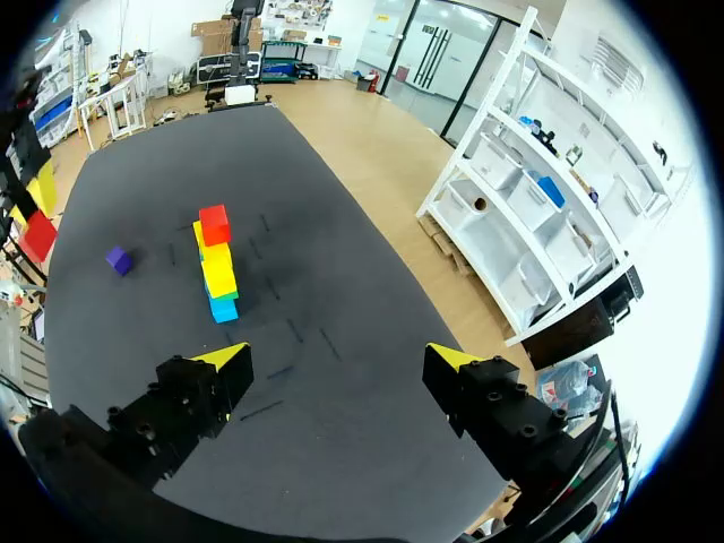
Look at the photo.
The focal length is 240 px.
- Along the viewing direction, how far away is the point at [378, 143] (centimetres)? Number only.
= 211.9
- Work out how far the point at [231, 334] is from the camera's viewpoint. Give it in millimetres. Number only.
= 267
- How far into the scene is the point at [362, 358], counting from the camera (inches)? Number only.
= 11.7
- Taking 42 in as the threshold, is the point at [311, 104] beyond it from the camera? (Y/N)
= Y.
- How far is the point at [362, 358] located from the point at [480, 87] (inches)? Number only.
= 125.6
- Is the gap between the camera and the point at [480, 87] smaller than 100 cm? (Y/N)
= N.
